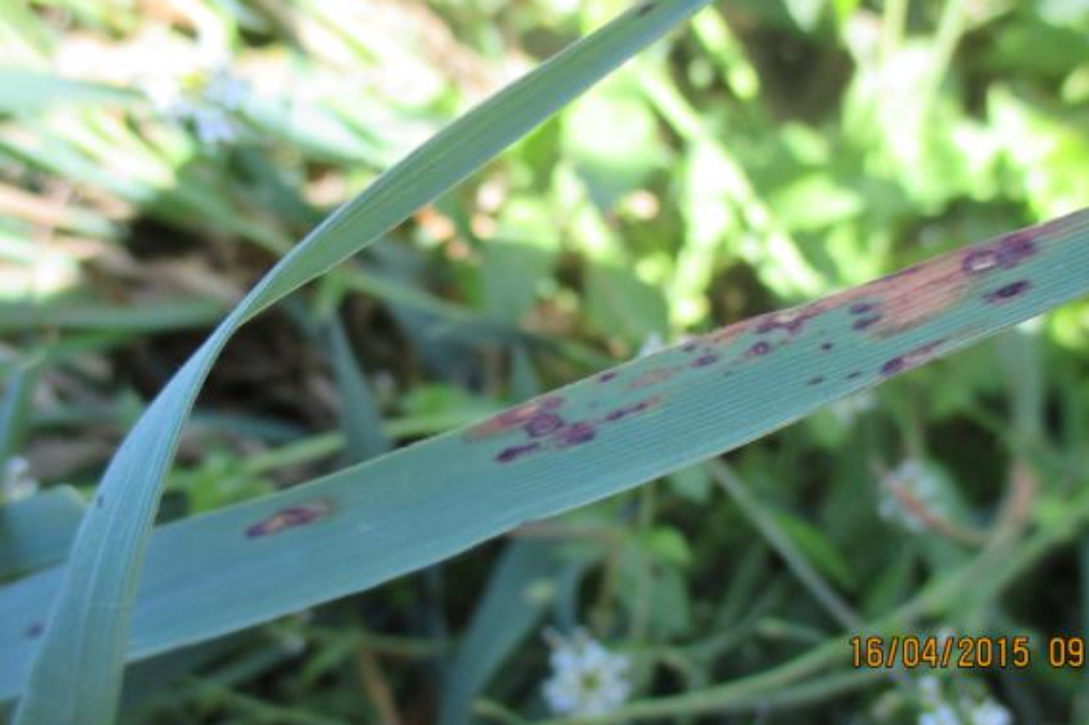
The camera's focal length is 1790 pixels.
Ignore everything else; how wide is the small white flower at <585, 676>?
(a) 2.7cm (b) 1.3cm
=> b
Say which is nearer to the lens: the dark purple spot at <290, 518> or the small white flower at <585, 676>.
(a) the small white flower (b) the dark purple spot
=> b
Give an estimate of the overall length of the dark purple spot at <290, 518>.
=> 1.0cm
